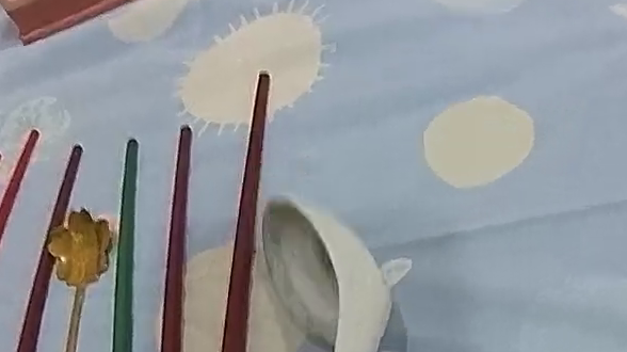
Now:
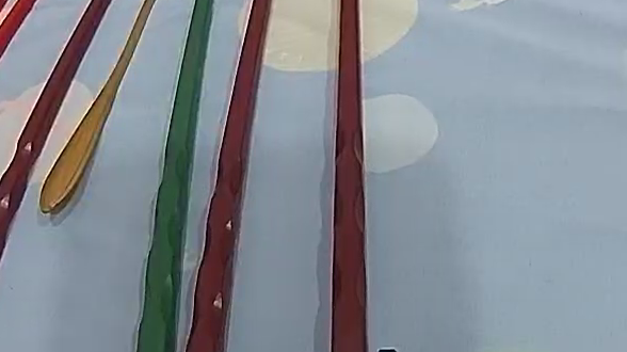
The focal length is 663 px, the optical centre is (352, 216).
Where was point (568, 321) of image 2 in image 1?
out of view
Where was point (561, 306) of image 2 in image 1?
out of view
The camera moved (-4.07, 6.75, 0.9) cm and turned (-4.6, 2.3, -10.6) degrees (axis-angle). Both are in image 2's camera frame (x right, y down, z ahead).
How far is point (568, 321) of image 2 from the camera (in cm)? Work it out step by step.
Match in image 1: out of view, so can't triangulate
Estimated depth ≈ 12.9 cm
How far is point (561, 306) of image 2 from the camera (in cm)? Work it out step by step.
Match in image 1: out of view, so can't triangulate
Estimated depth ≈ 13.0 cm
